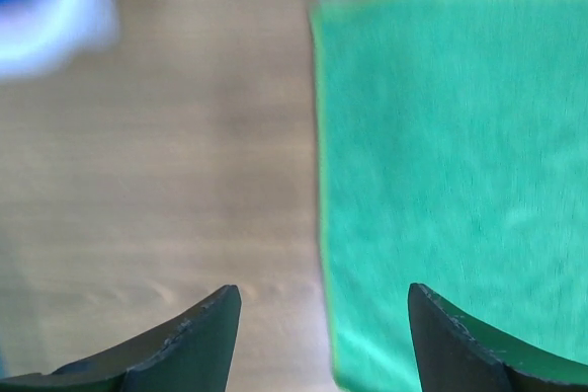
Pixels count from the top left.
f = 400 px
Question: Work out how far the gripper fingertips are from the green cloth at [484, 124].
Answer: approximately 181 mm

